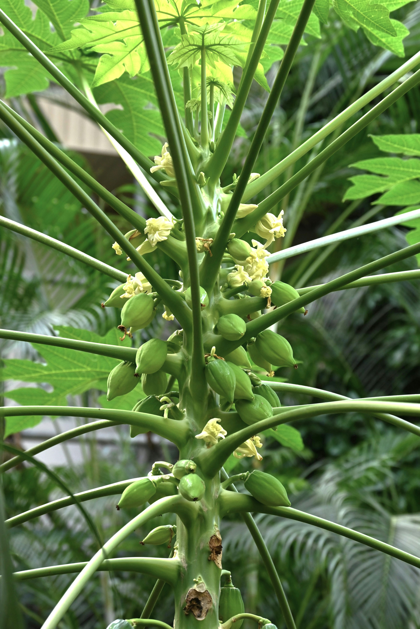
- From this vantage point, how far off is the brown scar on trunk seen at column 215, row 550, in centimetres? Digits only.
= 118.6
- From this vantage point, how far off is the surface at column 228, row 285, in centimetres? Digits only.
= 137.4
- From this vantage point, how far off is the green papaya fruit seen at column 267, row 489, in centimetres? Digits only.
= 117.1
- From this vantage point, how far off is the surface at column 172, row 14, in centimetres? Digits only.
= 139.0
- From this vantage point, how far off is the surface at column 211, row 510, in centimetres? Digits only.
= 121.6
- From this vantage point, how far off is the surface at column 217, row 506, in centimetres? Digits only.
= 122.5
